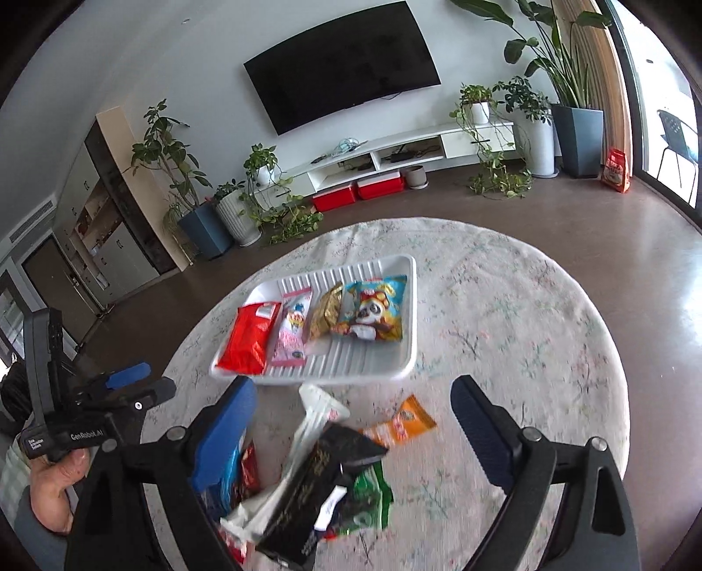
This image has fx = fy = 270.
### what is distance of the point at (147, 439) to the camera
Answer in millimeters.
Looks like 303 mm.

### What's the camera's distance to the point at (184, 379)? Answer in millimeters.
It's 387 mm away.

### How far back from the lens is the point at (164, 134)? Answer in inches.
Around 67.3 in.

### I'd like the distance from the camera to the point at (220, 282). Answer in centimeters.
The point at (220, 282) sits about 193.6 cm away.

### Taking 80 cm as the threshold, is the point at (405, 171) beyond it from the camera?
Yes

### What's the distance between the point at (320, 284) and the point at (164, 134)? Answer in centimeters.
Best guess: 270.2 cm.

